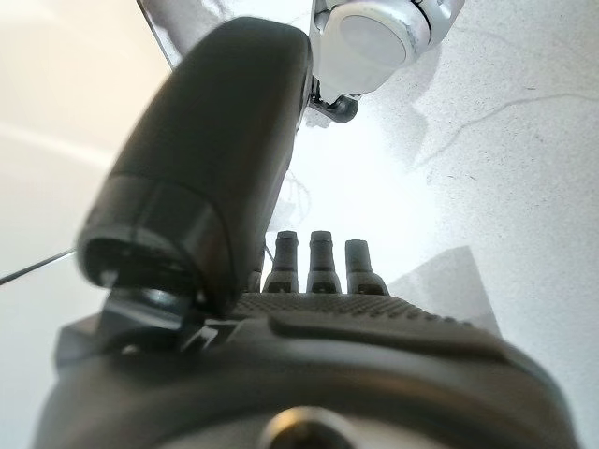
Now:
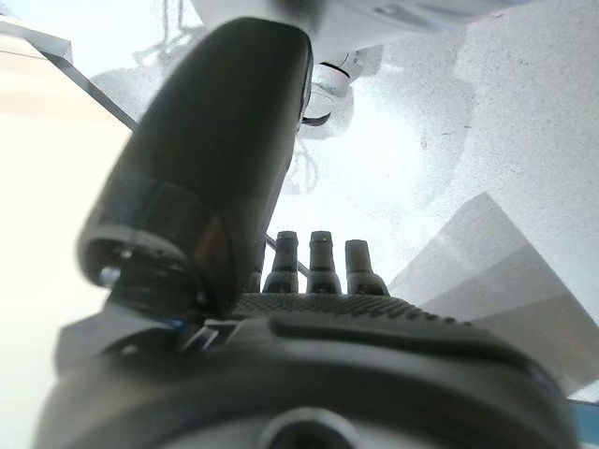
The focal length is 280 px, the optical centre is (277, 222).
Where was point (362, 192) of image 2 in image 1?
[357, 204]
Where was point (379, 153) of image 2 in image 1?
[386, 172]
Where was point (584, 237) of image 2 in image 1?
[542, 323]
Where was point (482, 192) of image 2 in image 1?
[465, 245]
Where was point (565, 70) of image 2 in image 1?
[572, 159]
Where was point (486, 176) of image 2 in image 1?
[474, 231]
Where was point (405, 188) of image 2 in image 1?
[398, 215]
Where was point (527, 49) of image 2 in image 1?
[546, 126]
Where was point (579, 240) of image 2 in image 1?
[537, 326]
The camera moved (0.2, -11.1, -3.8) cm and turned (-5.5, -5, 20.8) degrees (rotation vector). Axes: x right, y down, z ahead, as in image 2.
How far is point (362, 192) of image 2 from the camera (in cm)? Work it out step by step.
Match in image 1: (357, 204)
Lens distortion: small
Without the rotation = (357, 204) rotated by (5.5, 5, -20.8) degrees = (368, 143)
Disparity in y = 143 - 192 = -49 px
Pixels from centre = 143 - 222 = -79 px
Depth = (focal length * move down - pixels from centre * move ahead) / disparity = (280 * (-11.1) - (-79) * (-3.8)) / (-49) = (-3108 - 300.2) / (-49) = -3408.2 / (-49) = 69.6 cm
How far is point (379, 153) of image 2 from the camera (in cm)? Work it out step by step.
Match in image 1: (386, 172)
Lens distortion: small
Without the rotation = (386, 172) rotated by (5.5, 5, -20.8) degrees = (386, 99)
Disparity in y = 99 - 153 = -54 px
Pixels from centre = 99 - 222 = -123 px
Depth = (focal length * move down - pixels from centre * move ahead) / disparity = (280 * (-11.1) - (-123) * (-3.8)) / (-54) = (-3108 - 467.4) / (-54) = -3575.4 / (-54) = 66.2 cm
